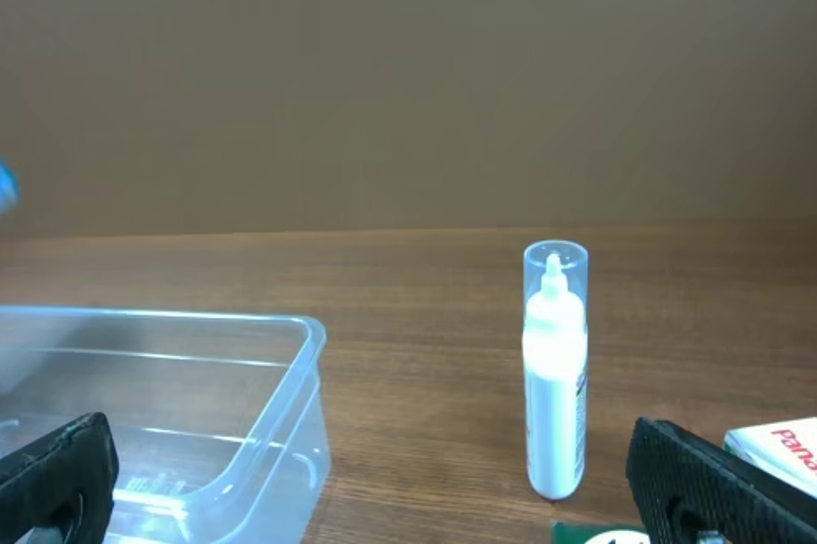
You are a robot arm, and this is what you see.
If the spray bottle at 553,257 must leave the photo by the nearest side, which way does it travel, right or left? Right.
Compared with the spot now at the image centre, does the spray bottle at 553,257 slip out of the picture earlier or later when the camera turns left? Earlier.
